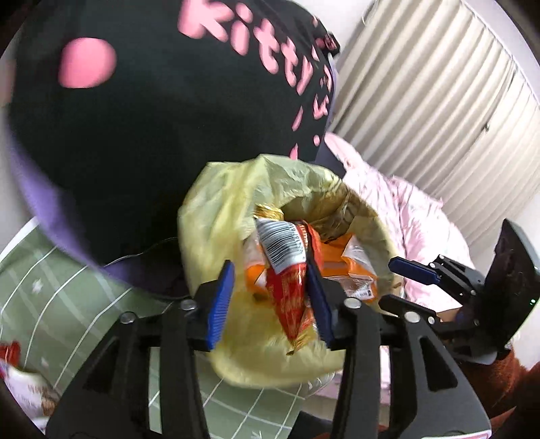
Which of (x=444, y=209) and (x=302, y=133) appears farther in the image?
(x=444, y=209)

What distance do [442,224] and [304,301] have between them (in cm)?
173.0

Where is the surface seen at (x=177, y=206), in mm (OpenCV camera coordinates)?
(-85, -9, 179)

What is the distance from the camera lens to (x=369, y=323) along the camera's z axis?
0.07 meters

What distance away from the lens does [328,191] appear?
245mm

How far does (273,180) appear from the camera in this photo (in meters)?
0.21

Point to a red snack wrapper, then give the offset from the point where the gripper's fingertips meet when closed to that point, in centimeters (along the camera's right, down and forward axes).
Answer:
(290,297), offset (1.2, 0.8, -2.6)

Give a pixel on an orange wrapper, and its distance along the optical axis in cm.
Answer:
[348, 270], 20.4 cm

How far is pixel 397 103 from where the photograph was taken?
134.4 cm

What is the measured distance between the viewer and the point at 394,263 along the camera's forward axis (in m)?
0.17

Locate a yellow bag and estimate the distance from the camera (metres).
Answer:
[216,216], 0.162 metres

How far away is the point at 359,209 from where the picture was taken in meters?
0.24

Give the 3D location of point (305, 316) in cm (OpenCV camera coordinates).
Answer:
(2.0, 5.3, 10.1)

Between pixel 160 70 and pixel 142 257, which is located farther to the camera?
pixel 142 257

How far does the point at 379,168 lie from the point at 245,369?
6.909ft

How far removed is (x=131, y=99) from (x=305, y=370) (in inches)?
8.56

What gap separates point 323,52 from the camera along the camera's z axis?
25.75 inches

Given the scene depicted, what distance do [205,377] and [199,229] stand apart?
0.17 meters

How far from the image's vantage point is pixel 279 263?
0.11 meters

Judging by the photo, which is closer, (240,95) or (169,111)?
(169,111)
